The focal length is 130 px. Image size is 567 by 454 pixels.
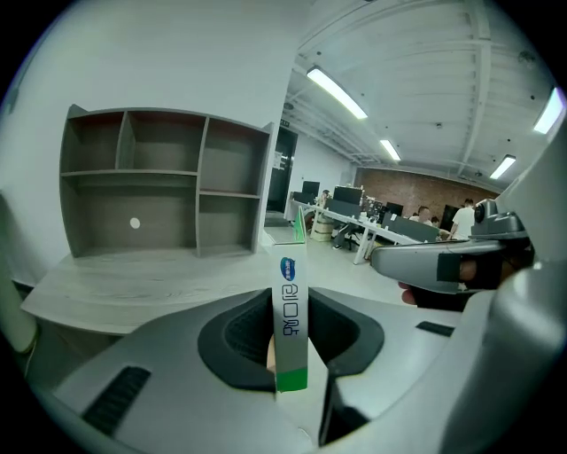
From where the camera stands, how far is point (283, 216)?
3.771 metres

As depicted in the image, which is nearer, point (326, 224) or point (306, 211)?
point (326, 224)

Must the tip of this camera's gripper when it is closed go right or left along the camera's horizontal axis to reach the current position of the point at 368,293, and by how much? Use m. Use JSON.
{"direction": "right", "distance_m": 1.069}

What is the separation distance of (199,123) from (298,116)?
10.455 ft

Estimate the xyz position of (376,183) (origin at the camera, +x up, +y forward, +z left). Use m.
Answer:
(1.415, 3.968, -3.162)

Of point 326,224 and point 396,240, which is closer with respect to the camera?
point 396,240

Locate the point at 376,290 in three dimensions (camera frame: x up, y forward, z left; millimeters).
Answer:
(-902, 1492, -1260)

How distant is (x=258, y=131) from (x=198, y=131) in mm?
254

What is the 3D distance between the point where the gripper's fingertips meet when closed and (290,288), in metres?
0.029

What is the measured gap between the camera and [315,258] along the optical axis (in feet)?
7.040

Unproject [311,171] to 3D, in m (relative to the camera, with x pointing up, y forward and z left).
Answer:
(1.570, 3.789, -0.811)

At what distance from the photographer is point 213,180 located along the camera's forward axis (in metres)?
0.534

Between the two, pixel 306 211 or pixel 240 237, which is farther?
pixel 306 211

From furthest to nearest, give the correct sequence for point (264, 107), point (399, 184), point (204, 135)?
point (399, 184)
point (264, 107)
point (204, 135)

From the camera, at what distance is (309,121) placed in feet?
9.029

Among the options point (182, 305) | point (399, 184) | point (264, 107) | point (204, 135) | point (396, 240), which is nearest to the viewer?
point (182, 305)

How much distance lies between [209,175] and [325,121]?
2942mm

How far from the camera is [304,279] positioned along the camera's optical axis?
8.5cm

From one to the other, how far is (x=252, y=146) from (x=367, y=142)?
12.458ft

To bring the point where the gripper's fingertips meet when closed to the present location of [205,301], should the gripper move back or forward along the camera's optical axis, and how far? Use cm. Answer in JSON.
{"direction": "forward", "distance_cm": 19.8}

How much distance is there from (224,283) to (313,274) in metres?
1.500

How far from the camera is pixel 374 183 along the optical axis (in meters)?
4.022

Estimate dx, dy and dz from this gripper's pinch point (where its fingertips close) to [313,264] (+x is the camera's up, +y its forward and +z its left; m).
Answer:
(-0.558, 1.827, -0.428)

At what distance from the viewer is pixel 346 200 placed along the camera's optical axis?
2.315 m

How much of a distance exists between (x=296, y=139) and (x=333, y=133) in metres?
1.025

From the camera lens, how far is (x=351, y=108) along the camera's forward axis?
4.693ft

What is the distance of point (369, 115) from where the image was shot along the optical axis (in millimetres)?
1905
